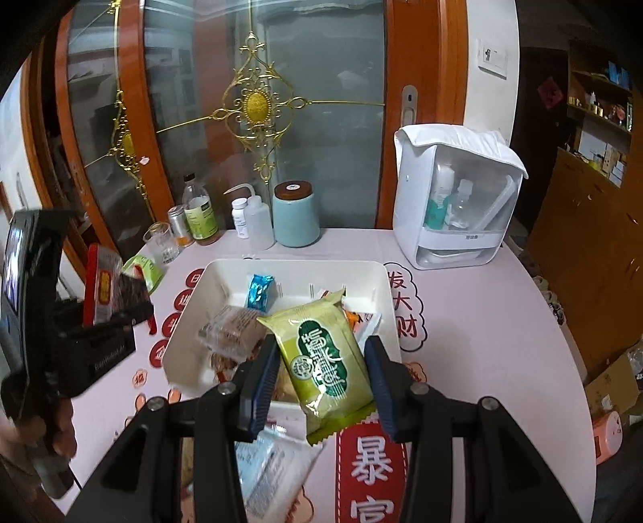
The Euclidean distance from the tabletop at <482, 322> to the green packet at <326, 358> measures 0.422 meters.
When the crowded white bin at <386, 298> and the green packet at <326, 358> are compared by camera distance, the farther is the crowded white bin.
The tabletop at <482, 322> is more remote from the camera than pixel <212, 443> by 0.343 meters.
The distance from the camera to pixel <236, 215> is 0.562 meters.
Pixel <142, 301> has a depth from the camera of 0.187 meters.
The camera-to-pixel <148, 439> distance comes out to 0.044 meters.
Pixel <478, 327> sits 0.386 meters from the camera.
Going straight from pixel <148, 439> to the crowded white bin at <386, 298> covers 0.349 meters.
